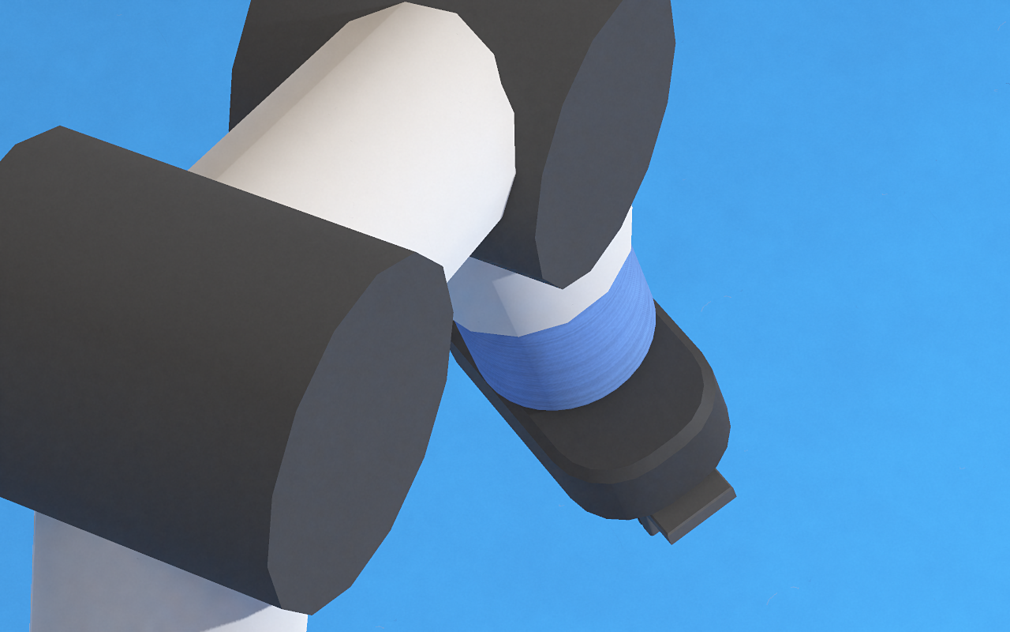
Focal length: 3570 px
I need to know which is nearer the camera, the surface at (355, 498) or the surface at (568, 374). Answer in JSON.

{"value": "surface at (355, 498)"}

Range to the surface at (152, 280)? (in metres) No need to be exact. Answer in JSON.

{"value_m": 0.68}

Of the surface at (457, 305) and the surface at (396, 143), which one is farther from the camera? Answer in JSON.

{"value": "surface at (457, 305)"}

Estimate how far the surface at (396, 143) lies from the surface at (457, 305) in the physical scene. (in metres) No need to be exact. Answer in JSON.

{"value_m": 0.14}

